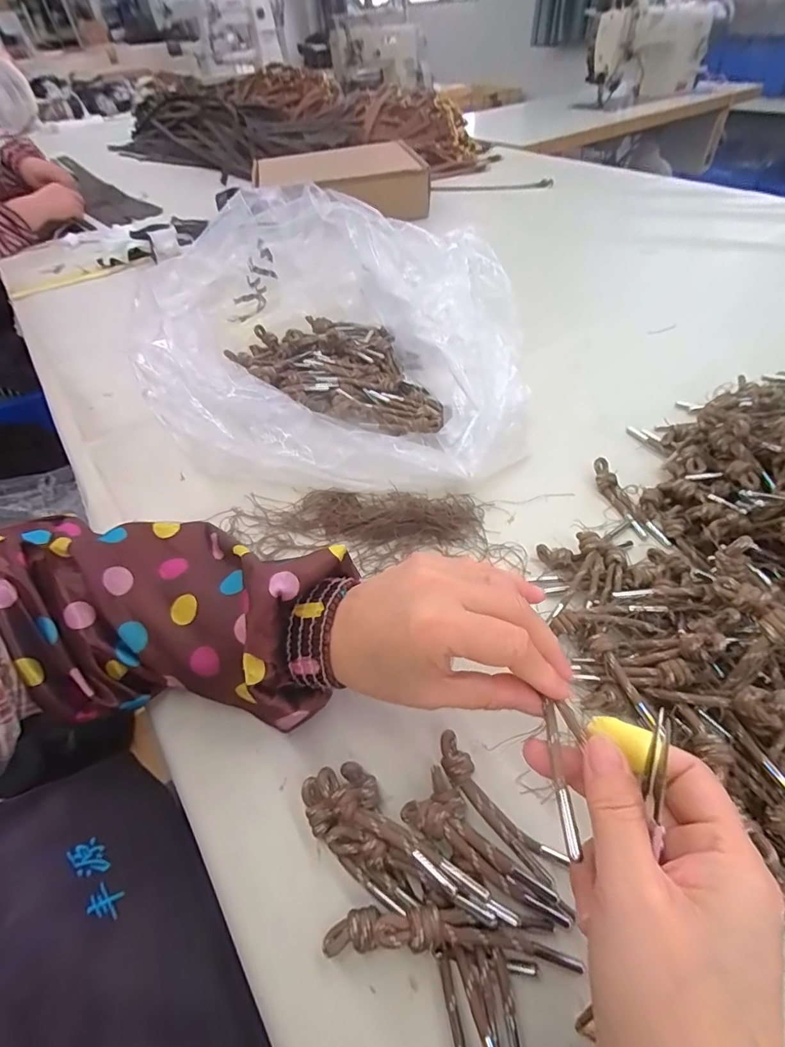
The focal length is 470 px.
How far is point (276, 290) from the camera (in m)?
0.42
